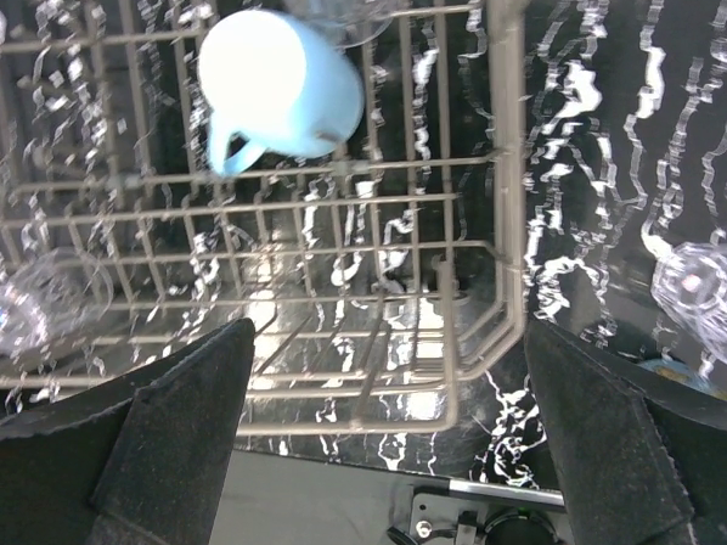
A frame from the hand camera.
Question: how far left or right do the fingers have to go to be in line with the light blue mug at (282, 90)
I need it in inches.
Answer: It comes to 2.2 in left.

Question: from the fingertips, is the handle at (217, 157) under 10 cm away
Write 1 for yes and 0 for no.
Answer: 0

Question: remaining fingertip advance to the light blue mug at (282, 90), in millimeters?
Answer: That'd be 154 mm.

